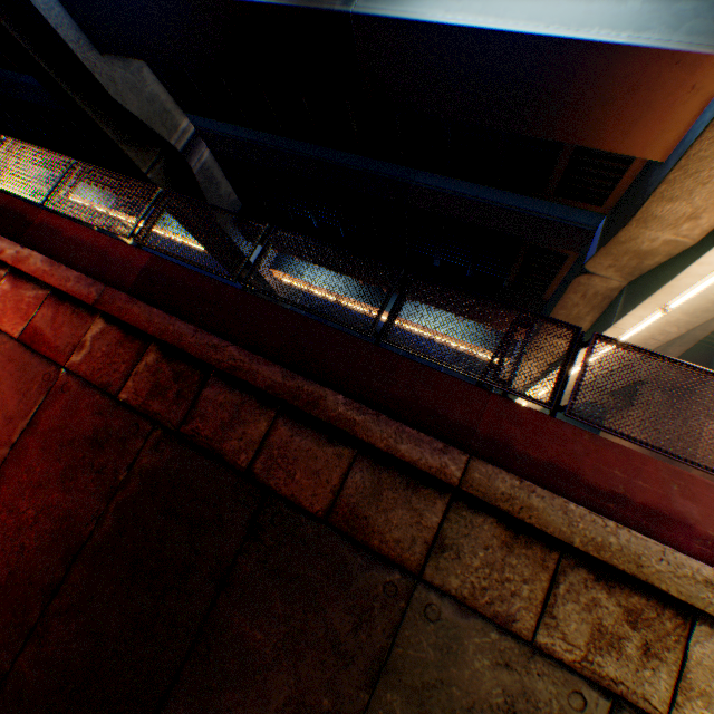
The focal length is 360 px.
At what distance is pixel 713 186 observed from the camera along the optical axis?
22.3ft

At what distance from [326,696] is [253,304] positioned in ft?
16.3

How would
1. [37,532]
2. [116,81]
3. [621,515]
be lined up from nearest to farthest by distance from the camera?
[621,515] < [37,532] < [116,81]

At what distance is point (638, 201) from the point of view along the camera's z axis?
8.12 metres

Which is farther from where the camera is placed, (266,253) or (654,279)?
(654,279)

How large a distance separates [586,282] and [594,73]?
22.9 feet

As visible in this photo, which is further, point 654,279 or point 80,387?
point 654,279

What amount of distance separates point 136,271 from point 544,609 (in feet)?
24.7

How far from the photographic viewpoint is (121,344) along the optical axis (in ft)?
18.3

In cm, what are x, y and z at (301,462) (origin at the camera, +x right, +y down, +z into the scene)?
(-70, 134, 453)

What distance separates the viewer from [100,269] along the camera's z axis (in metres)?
6.40

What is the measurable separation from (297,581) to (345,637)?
0.77 metres

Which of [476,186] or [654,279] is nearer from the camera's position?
[654,279]

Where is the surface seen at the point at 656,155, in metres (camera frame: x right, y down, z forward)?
(6.34, -4.26, 7.55)

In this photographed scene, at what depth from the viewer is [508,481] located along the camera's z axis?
390 centimetres

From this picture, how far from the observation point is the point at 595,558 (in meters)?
3.69

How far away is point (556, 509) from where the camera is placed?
3.74 metres

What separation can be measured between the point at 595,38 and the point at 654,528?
26.1ft

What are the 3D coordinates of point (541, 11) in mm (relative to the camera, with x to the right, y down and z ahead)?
(3481, -6510, 6730)

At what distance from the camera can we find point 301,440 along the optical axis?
462 cm

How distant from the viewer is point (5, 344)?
19.9ft

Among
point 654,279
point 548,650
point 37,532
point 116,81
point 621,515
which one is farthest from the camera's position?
point 116,81

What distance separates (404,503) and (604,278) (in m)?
11.5
